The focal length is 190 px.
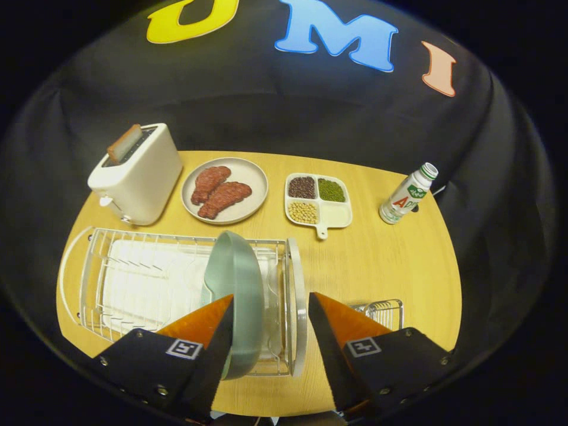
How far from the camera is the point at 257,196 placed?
0.410 m

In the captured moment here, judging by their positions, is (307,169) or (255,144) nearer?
(307,169)

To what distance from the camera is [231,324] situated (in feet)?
0.331

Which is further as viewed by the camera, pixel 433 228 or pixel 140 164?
pixel 433 228

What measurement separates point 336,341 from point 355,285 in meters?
0.291

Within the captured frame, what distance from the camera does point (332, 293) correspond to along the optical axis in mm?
316

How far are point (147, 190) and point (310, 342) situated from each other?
439 mm

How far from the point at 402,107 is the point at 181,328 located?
73.4cm

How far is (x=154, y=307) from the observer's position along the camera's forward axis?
251mm

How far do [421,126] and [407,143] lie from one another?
4.06 inches

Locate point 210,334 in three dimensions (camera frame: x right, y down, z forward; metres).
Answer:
(-0.038, 0.073, 0.077)

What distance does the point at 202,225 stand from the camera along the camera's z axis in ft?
1.199

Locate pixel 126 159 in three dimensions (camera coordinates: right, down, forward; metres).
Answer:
(-0.297, -0.122, 0.264)

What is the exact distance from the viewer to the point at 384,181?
0.511 metres

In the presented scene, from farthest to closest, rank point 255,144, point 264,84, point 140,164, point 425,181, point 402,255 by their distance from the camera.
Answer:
1. point 255,144
2. point 264,84
3. point 402,255
4. point 425,181
5. point 140,164

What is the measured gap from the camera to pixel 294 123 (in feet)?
1.756

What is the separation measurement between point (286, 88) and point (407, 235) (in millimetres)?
542

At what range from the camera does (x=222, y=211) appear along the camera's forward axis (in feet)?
1.251

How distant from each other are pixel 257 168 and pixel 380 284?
0.401 meters

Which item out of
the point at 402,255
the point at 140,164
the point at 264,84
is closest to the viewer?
the point at 140,164

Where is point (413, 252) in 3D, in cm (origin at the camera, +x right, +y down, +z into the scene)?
(31.3, 10.4, 38.1)

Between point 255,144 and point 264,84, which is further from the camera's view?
point 255,144

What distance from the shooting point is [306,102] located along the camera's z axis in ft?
1.547
